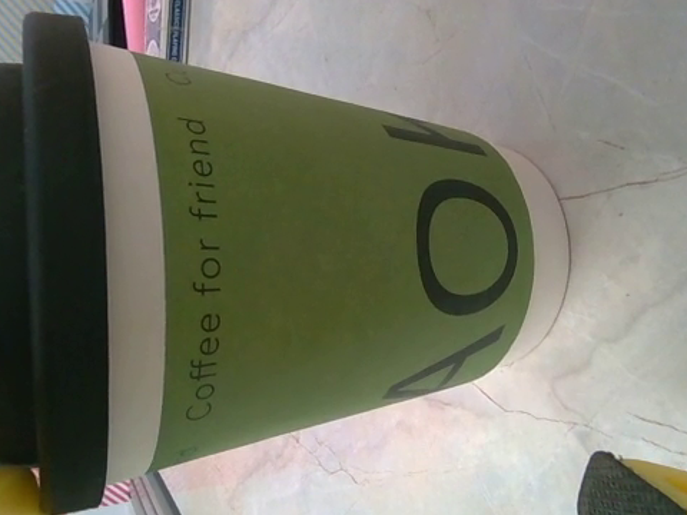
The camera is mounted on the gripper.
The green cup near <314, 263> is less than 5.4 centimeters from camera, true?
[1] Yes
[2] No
[2]
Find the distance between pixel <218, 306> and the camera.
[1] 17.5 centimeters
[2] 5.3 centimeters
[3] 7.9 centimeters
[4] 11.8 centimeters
[3]
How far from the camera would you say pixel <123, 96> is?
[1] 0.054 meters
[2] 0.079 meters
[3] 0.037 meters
[2]
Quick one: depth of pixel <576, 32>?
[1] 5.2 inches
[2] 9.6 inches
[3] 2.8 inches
[1]
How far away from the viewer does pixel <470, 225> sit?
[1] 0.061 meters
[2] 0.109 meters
[2]
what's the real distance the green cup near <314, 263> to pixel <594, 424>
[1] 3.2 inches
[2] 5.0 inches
[1]
